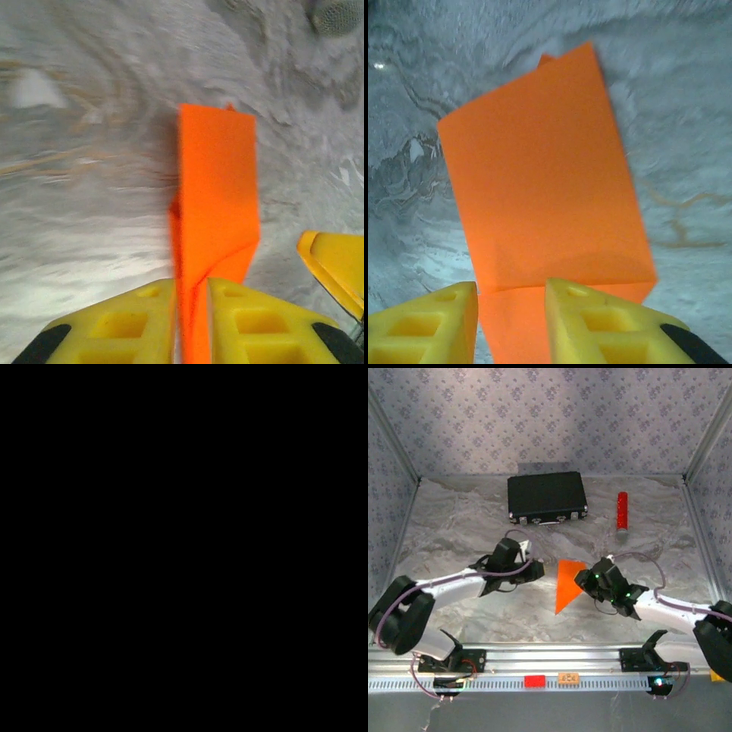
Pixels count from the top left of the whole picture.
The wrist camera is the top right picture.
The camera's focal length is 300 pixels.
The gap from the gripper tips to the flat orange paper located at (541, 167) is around 3 inches.
